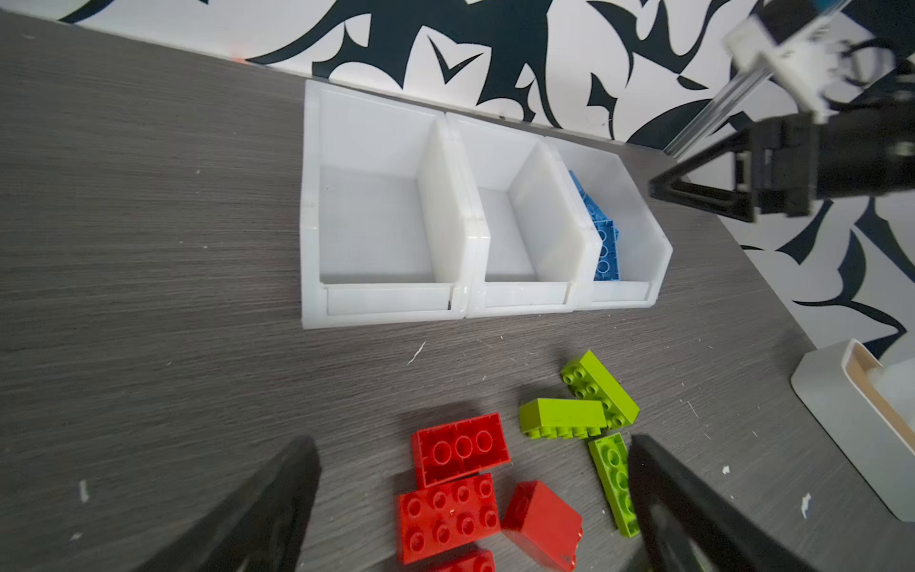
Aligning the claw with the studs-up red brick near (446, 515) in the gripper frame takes 0.01 m left and 0.13 m down.
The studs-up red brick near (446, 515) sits 0.14 m from the gripper's fingertips.
